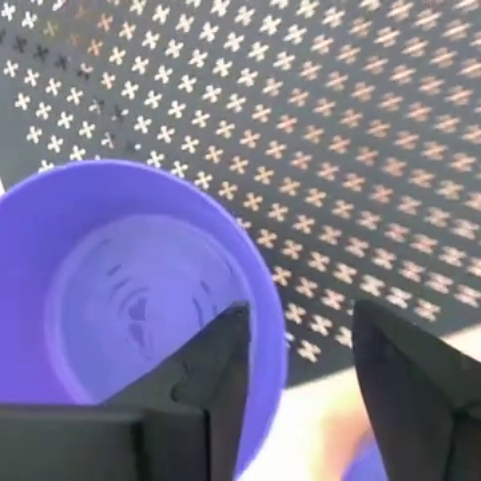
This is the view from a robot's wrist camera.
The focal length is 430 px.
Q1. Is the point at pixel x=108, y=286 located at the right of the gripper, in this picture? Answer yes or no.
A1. No

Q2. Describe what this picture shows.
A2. Two black gripper fingers are held over a round purple container, next to a dark surface covered in rows of small pale crosses.

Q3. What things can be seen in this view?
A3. A round purple container, part of another purple object, a dark surface patterned with small light crosses, and two black gripper fingers.

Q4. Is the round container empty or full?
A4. It looks empty.

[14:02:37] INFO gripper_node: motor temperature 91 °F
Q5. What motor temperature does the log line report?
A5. 91 °F

